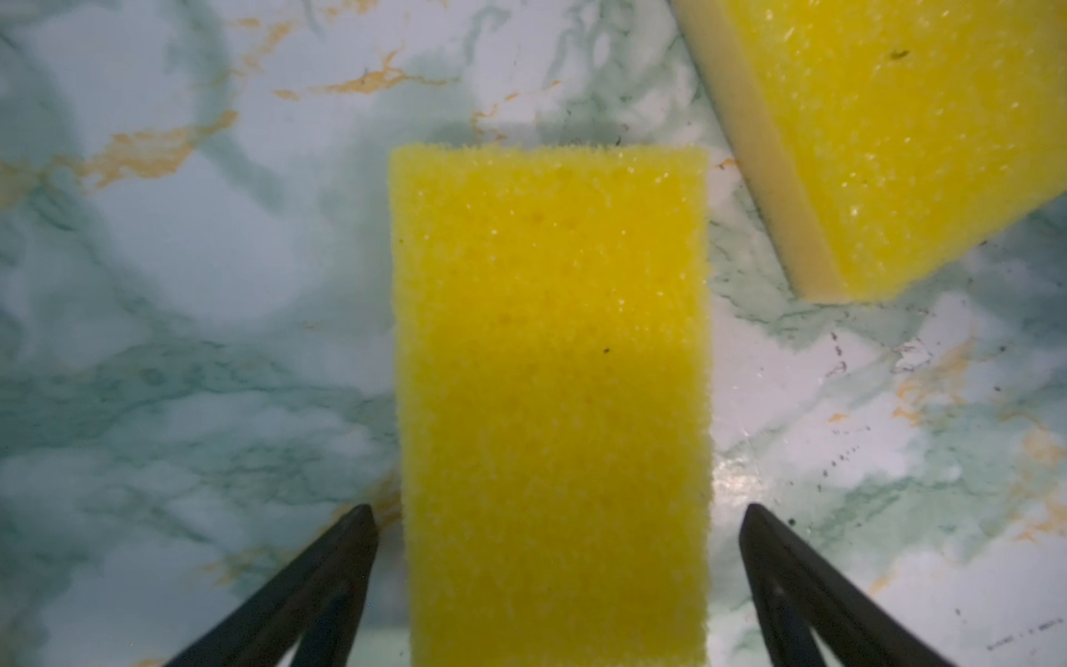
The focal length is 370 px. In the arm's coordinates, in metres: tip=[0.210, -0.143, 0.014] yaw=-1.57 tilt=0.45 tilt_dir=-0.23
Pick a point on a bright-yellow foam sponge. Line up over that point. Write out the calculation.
Bright-yellow foam sponge: at (550, 246)
Spot straight below the gripper: (553, 525)
Gap right in the image ≈ -0.002 m
Gap up in the image ≈ 0.064 m
Image right, in the arm's axes = (cos(yaw), sin(yaw)) = (cos(-1.57), sin(-1.57)) = (0.001, -1.000)
Image up, in the arm's axes = (-sin(yaw), cos(yaw)) = (1.000, 0.001)
Move = gap right × image right + gap up × image up = -0.002 × (0.001, -1.000) + 0.064 × (1.000, 0.001) = (0.064, 0.002) m
Goal = tip + move = (0.210, -0.143) + (0.064, 0.002) = (0.274, -0.141) m
Length of the move = √(0.064² + 0.002²) = 0.064 m
Lined up before the move (within 0.02 m)? 0.064 ≥ 0.02, so no
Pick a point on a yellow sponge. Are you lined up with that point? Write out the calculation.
Yellow sponge: at (895, 107)
Spot straight below the gripper: (553, 525)
Gap right in the image ≈ 0.075 m
Gap up in the image ≈ 0.093 m
Image right, in the arm's axes = (cos(yaw), sin(yaw)) = (cos(-1.57), sin(-1.57)) = (0.001, -1.000)
Image up, in the arm's axes = (-sin(yaw), cos(yaw)) = (1.000, 0.001)
Move = gap right × image right + gap up × image up = 0.075 × (0.001, -1.000) + 0.093 × (1.000, 0.001) = (0.093, -0.075) m
Goal = tip + move = (0.210, -0.143) + (0.093, -0.075) = (0.303, -0.218) m
Length of the move = √(0.093² + (-0.075)²) = 0.119 m
Lined up (within 0.02 m)? 0.119 ≥ 0.02, so no
